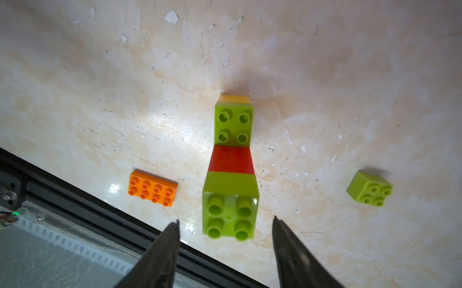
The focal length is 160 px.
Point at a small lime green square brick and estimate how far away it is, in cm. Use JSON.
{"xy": [369, 188], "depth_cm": 19.1}
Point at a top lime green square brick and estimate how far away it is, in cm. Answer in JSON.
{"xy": [230, 214], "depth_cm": 9.1}
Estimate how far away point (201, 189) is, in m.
0.228
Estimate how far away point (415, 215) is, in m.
0.228
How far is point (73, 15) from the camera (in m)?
0.161
